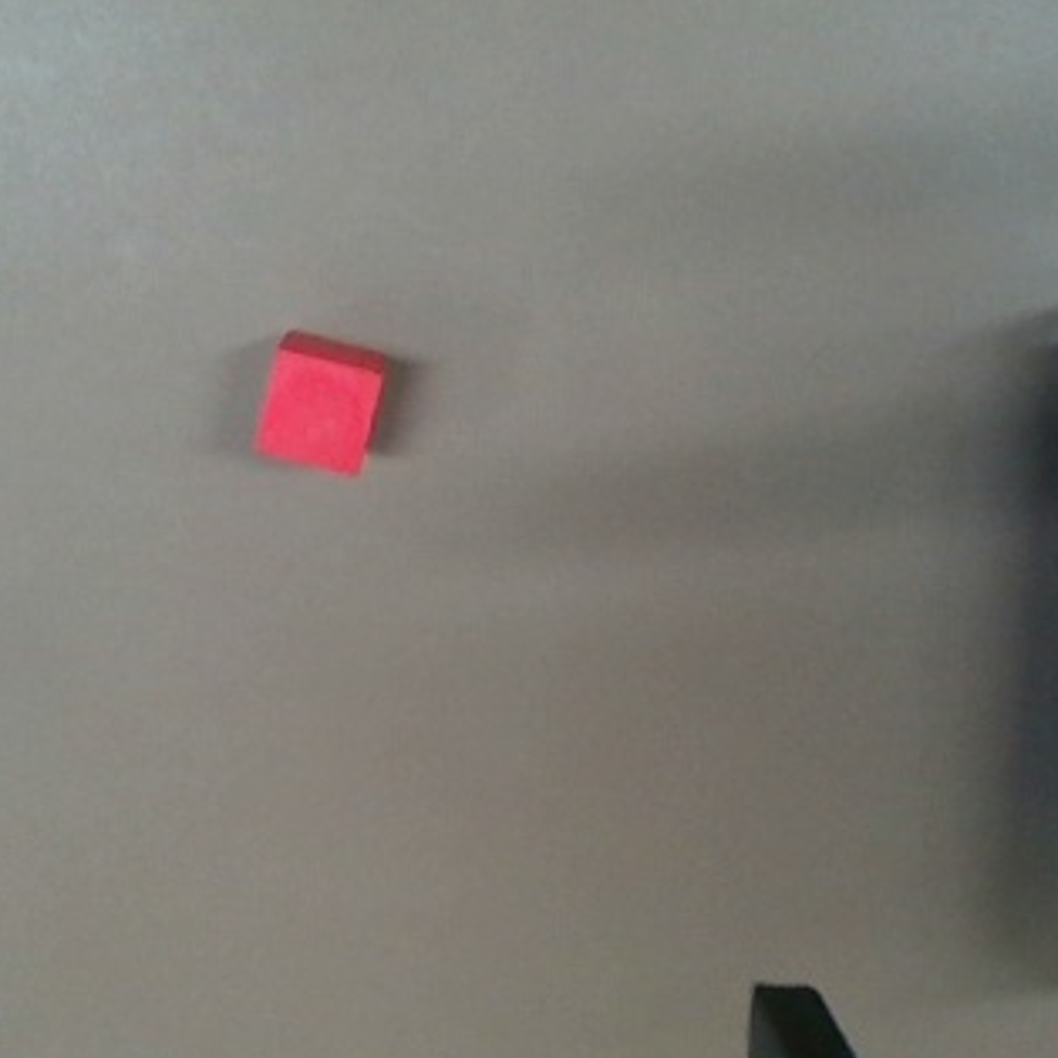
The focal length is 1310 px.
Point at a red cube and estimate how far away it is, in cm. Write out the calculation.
Location: (321, 392)
Edge pixels: (306, 461), (336, 340)
Apparent span = sqrt((336 - 306)^2 + (461 - 340)^2) = 125 px
Actual span ≈ 3.9 cm
Depth = focal length * actual span / apparent span = 1310 * 3.9 / 125 = 40.9 cm
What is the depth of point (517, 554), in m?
0.449
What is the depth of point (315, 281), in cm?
41.8
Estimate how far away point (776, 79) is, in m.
0.399
